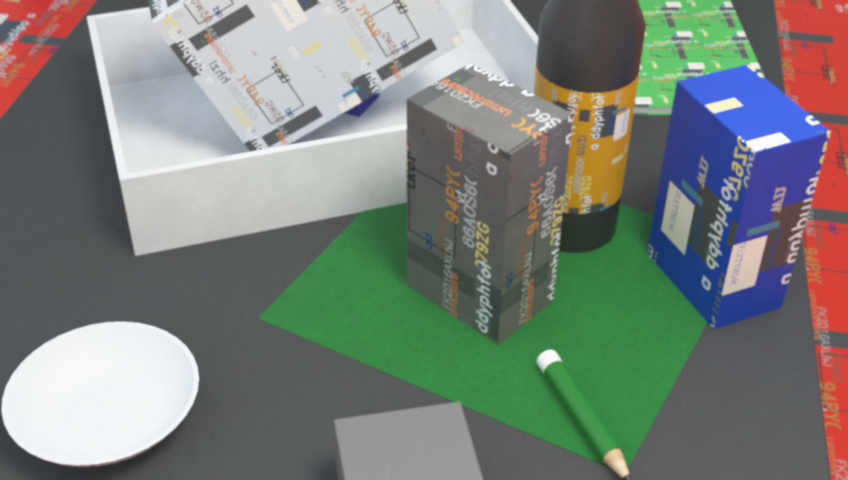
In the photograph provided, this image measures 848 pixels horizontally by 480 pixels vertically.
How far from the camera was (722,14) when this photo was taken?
1195 mm

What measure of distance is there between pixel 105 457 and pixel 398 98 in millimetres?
470

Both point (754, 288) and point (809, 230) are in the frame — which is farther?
point (809, 230)

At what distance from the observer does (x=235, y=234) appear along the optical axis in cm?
92.9

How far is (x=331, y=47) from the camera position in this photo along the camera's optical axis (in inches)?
37.05

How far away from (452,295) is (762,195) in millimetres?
230

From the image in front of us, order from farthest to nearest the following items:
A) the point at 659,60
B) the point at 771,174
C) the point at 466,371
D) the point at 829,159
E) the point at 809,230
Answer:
the point at 829,159 > the point at 809,230 > the point at 659,60 > the point at 466,371 > the point at 771,174

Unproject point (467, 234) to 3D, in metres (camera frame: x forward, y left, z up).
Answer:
(0.798, -0.030, 0.004)

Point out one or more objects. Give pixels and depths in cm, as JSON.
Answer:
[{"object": "box", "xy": [734, 193], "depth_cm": 77.9}]

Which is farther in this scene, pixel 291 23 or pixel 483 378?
pixel 291 23

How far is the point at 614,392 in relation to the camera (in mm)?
801

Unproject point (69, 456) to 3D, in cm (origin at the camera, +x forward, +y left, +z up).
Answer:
(74.4, 22.9, -14.0)

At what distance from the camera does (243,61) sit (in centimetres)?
92.7

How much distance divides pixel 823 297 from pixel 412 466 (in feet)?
4.262

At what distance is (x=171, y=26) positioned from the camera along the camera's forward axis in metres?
0.891

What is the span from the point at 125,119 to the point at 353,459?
1.628 feet

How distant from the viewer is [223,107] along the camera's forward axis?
3.110 feet

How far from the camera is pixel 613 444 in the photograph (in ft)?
2.447
